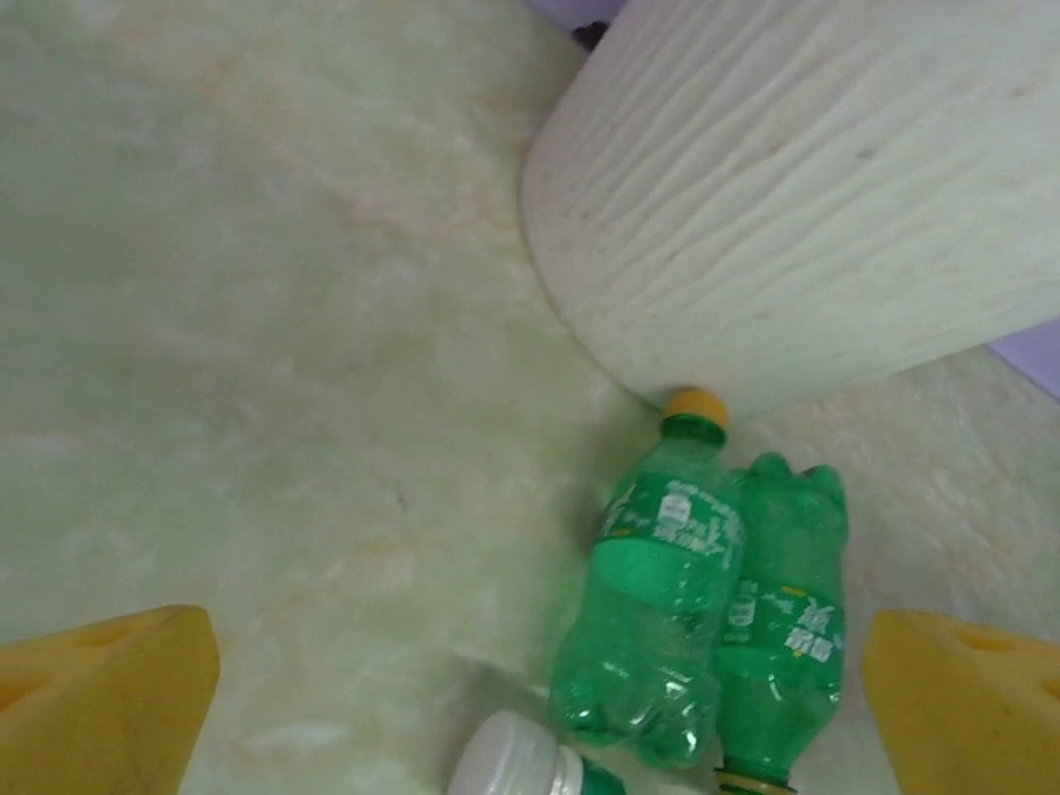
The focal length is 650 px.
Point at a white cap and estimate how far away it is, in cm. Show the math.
Pixel: (514, 757)
Edge pixels: (464, 752), (573, 752)
Size in pixels = 573 - 464 = 109 px
Physical size ≈ 3.7 cm
Depth = focal length × physical size / size in pixels = 650 × 3.7 / 109 = 22.1 cm
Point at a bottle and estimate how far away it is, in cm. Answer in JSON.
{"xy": [635, 683], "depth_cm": 22.7}
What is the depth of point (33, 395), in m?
0.20
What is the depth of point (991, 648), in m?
0.07
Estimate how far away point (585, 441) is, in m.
0.32
